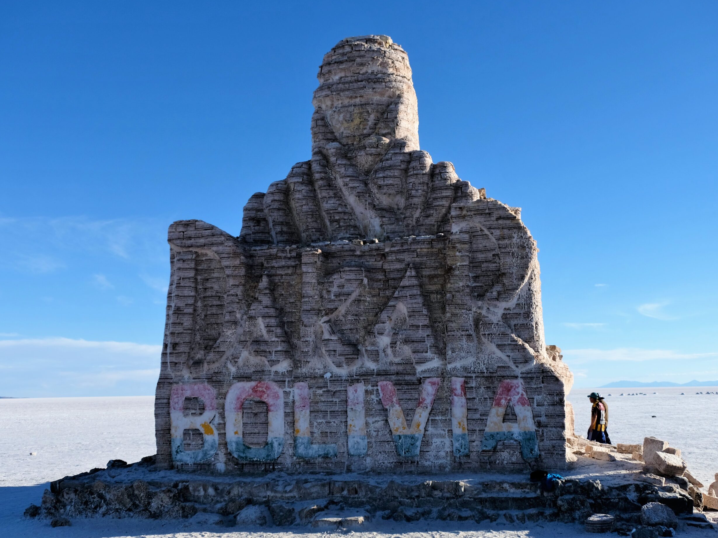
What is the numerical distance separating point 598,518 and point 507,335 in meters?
4.19

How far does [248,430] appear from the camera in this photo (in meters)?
14.5

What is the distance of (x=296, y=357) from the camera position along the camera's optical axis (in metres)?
14.8

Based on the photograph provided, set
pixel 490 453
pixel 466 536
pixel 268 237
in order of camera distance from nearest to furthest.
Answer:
pixel 466 536 → pixel 490 453 → pixel 268 237

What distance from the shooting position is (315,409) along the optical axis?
14277 mm

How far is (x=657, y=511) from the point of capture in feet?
37.7

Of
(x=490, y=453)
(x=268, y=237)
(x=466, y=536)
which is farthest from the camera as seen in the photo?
(x=268, y=237)

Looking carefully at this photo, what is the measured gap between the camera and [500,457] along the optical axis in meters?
13.3

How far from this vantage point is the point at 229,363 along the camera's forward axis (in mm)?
14908

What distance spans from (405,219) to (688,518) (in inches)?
371

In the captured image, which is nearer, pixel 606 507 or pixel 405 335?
pixel 606 507

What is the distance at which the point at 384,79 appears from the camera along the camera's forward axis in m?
17.7

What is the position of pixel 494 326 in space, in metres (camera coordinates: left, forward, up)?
(-3.21, 13.89, -1.35)

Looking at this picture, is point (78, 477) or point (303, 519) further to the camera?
point (78, 477)

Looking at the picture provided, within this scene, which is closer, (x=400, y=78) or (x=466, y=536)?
(x=466, y=536)

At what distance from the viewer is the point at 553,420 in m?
13.3

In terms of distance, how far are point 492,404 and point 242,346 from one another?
20.7 feet

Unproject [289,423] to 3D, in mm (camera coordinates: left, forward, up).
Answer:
(1680, 14331, -3737)

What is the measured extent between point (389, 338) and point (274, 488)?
14.2 ft

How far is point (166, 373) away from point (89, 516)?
3.65 meters

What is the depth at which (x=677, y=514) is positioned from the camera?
11946 mm

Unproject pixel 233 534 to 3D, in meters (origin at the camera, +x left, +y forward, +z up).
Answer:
(2.57, 12.13, -5.44)

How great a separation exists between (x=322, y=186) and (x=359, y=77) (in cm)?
364
